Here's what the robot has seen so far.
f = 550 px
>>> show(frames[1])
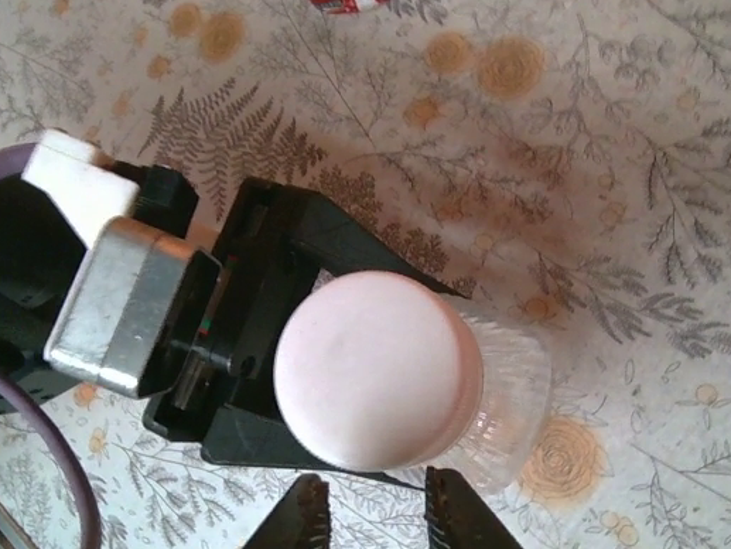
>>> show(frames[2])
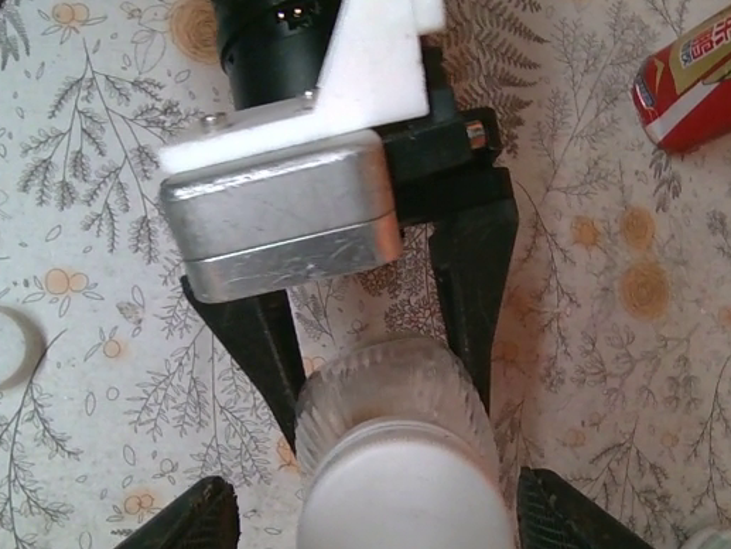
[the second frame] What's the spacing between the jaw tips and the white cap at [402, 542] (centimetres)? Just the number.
1.1
